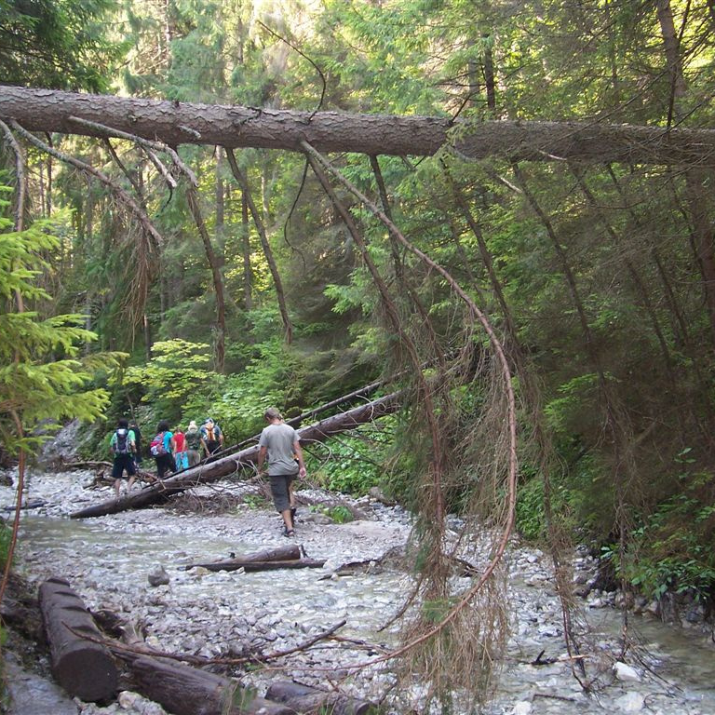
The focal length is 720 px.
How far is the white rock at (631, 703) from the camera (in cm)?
473.8
